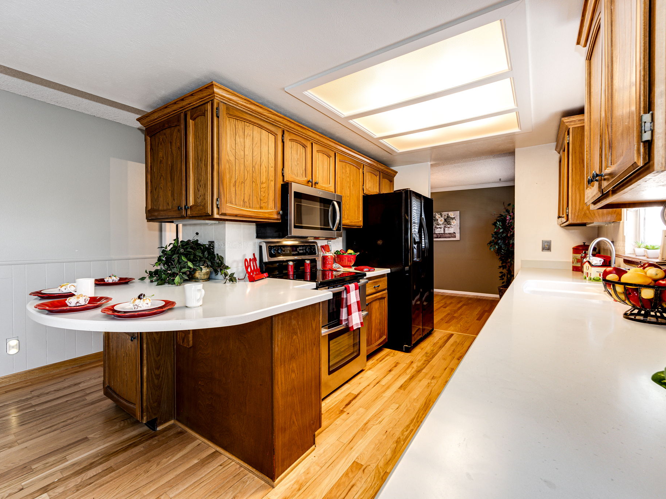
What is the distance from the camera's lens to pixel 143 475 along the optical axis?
1505mm

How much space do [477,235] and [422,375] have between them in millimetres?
4314

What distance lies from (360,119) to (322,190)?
74 centimetres

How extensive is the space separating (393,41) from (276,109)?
1.15 metres

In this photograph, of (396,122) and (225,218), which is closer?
(225,218)

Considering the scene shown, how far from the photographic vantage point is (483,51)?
5.95ft

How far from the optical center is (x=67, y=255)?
2768mm

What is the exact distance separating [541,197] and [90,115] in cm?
479

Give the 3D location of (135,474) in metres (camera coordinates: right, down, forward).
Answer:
(-1.02, 1.16, 1.51)

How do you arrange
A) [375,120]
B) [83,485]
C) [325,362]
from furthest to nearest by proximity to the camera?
1. [375,120]
2. [325,362]
3. [83,485]

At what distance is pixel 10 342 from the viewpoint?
2.44 meters

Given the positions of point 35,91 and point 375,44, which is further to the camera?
point 35,91

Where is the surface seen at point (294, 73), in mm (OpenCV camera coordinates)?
(-262, -1159, 1973)

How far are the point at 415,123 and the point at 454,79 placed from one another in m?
0.75

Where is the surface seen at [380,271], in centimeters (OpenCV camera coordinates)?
(47, 22, 311)

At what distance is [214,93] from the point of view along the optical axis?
1908mm

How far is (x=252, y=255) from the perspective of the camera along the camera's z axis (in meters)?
2.50

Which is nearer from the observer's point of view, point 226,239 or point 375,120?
point 226,239

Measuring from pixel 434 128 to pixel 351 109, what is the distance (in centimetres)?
89

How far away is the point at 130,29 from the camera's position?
1491 millimetres

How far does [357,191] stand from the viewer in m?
3.46

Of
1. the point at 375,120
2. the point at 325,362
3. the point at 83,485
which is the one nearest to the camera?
the point at 83,485

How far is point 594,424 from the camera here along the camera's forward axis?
0.53 meters
